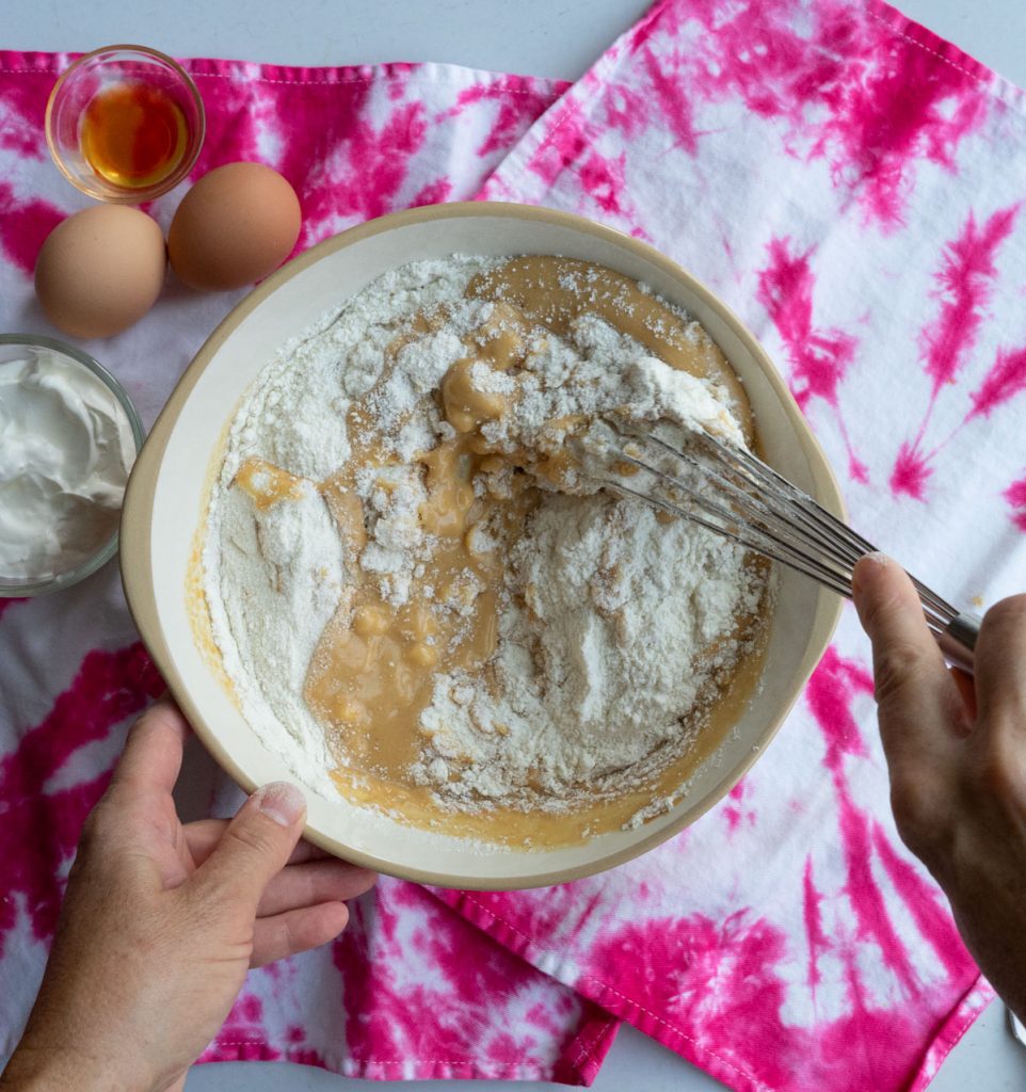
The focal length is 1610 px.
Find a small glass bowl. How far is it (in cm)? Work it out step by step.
Location: (102, 80)
Opposite edges: (55, 163), (183, 69)
Span in pixels = √((183 − 55)² + (163 − 69)²) = 159 px
Physical span ≈ 6.4 cm
Distance from the camera = focal length × physical span ÷ span in pixels = 1610 × 6.4 ÷ 159 = 64.8 cm
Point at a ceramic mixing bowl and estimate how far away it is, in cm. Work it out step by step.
Location: (197, 459)
Opposite edges: (171, 399), (794, 693)
Span in pixels = √((794 − 171)² + (693 − 399)²) = 689 px
Physical span ≈ 24.8 cm
Distance from the camera = focal length × physical span ÷ span in pixels = 1610 × 24.8 ÷ 689 = 58.0 cm
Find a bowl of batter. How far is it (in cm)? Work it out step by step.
Location: (471, 547)
Opposite edges: (291, 263), (657, 842)
Span in pixels = √((657 − 291)² + (842 − 263)²) = 685 px
Physical span ≈ 25.4 cm
Distance from the camera = focal length × physical span ÷ span in pixels = 1610 × 25.4 ÷ 685 = 59.7 cm
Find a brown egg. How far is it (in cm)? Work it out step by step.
Location: (234, 227)
Opposite edges: (177, 274), (287, 182)
Span in pixels = √((287 − 177)² + (274 − 182)²) = 143 px
Physical span ≈ 5.5 cm
Distance from the camera = focal length × physical span ÷ span in pixels = 1610 × 5.5 ÷ 143 = 61.9 cm
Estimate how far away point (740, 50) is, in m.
0.655
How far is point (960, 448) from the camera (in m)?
0.654
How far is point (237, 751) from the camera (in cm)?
58.2
